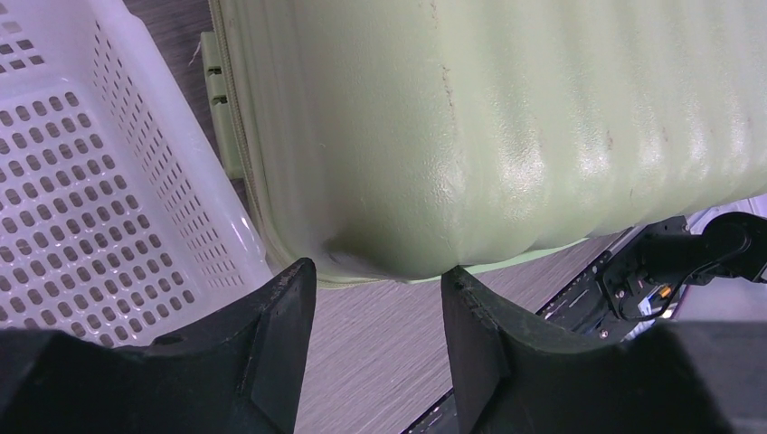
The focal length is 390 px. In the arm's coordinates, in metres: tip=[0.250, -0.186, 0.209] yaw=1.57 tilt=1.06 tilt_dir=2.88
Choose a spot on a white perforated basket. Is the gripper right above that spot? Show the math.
White perforated basket: pixel (131, 253)
Going straight down, the gripper lands at: (376, 266)
Error right in the image: about -0.108 m
Error up in the image: about 0.010 m
Image right, in the arm's axes = (cos(yaw), sin(yaw)) = (cos(1.57), sin(1.57)) = (0.001, 1.000)
Image up, in the arm's axes = (-sin(yaw), cos(yaw)) = (-1.000, 0.001)
Move = error right * image right + error up * image up = -0.108 * (0.001, 1.000) + 0.010 * (-1.000, 0.001) = (-0.010, -0.108) m
Goal = tip + move = (0.250, -0.186) + (-0.010, -0.108) = (0.240, -0.294) m
Length of the move = sqrt((-0.010)^2 + (-0.108)^2) = 0.108 m
Lined up (within 0.02 m)? 0.108 >= 0.02, so no
